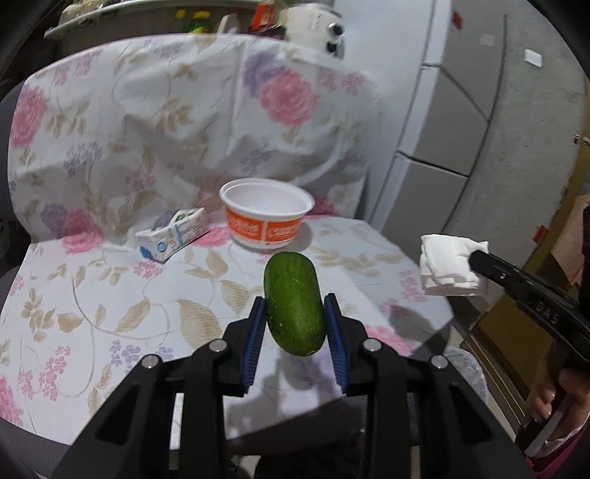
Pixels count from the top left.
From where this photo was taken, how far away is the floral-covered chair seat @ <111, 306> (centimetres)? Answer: About 20 centimetres.
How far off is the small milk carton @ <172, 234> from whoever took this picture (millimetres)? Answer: Depth: 287 millimetres.
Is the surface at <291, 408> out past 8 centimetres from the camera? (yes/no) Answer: Yes
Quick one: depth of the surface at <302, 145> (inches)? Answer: Depth: 15 inches.
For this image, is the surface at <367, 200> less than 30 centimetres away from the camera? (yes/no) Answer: No
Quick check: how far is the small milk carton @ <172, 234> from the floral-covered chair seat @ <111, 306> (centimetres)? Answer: roughly 13 centimetres
